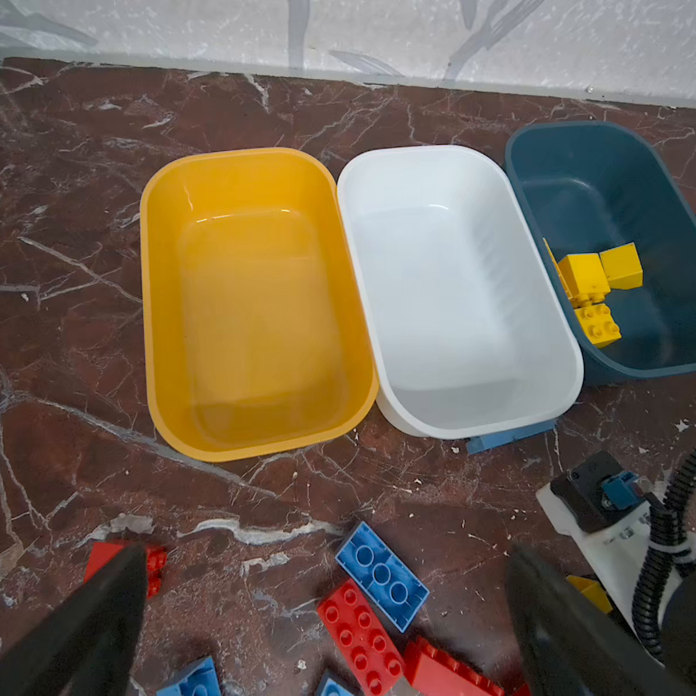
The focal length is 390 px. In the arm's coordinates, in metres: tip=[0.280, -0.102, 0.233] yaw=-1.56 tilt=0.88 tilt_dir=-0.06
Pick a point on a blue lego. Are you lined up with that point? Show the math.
Blue lego: pixel (383, 576)
Spot straight below the gripper: (295, 541)
Offset right in the image ~ 0.063 m
Offset up in the image ~ -0.021 m
Image right, in the arm's axes = (cos(yaw), sin(yaw)) = (cos(-1.56), sin(-1.56)) = (0.011, -1.000)
Image up, in the arm's axes = (-sin(yaw), cos(yaw)) = (1.000, 0.011)
Move = offset right * image right + offset up * image up = 0.063 * (0.011, -1.000) + (-0.021) * (1.000, 0.011) = (-0.020, -0.063) m
New position = tip + move = (0.280, -0.102) + (-0.020, -0.063) = (0.260, -0.165) m
Distance to move = sqrt((-0.020)**2 + (-0.063)**2) = 0.066 m
Lined up (within 0.02 m)? 0.066 >= 0.02, so no
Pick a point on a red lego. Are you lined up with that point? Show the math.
Red lego: pixel (348, 617)
Spot straight below the gripper: (295, 541)
Offset right in the image ~ 0.038 m
Offset up in the image ~ -0.044 m
Image right, in the arm's axes = (cos(yaw), sin(yaw)) = (cos(-1.56), sin(-1.56)) = (0.011, -1.000)
Image up, in the arm's axes = (-sin(yaw), cos(yaw)) = (1.000, 0.011)
Move = offset right * image right + offset up * image up = 0.038 * (0.011, -1.000) + (-0.044) * (1.000, 0.011) = (-0.044, -0.038) m
New position = tip + move = (0.280, -0.102) + (-0.044, -0.038) = (0.236, -0.140) m
Distance to move = sqrt((-0.044)**2 + (-0.038)**2) = 0.058 m
Lined up (within 0.02 m)? 0.058 >= 0.02, so no
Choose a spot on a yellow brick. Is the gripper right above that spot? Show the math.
Yellow brick: pixel (623, 269)
Spot straight below the gripper: (295, 541)
Offset right in the image ~ 0.314 m
Offset up in the image ~ 0.226 m
Image right, in the arm's axes = (cos(yaw), sin(yaw)) = (cos(-1.56), sin(-1.56)) = (0.011, -1.000)
Image up, in the arm's axes = (-sin(yaw), cos(yaw)) = (1.000, 0.011)
Move = offset right * image right + offset up * image up = 0.314 * (0.011, -1.000) + 0.226 * (1.000, 0.011) = (0.229, -0.312) m
New position = tip + move = (0.280, -0.102) + (0.229, -0.312) = (0.509, -0.414) m
Distance to move = sqrt(0.229**2 + (-0.312)**2) = 0.387 m
Lined up (within 0.02 m)? 0.387 >= 0.02, so no
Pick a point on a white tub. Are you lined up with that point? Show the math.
White tub: pixel (475, 349)
Spot straight below the gripper: (295, 541)
Offset right in the image ~ 0.164 m
Offset up in the image ~ 0.151 m
Image right, in the arm's axes = (cos(yaw), sin(yaw)) = (cos(-1.56), sin(-1.56)) = (0.011, -1.000)
Image up, in the arm's axes = (-sin(yaw), cos(yaw)) = (1.000, 0.011)
Move = offset right * image right + offset up * image up = 0.164 * (0.011, -1.000) + 0.151 * (1.000, 0.011) = (0.153, -0.162) m
New position = tip + move = (0.280, -0.102) + (0.153, -0.162) = (0.433, -0.264) m
Distance to move = sqrt(0.153**2 + (-0.162)**2) = 0.223 m
Lined up (within 0.02 m)? 0.223 >= 0.02, so no
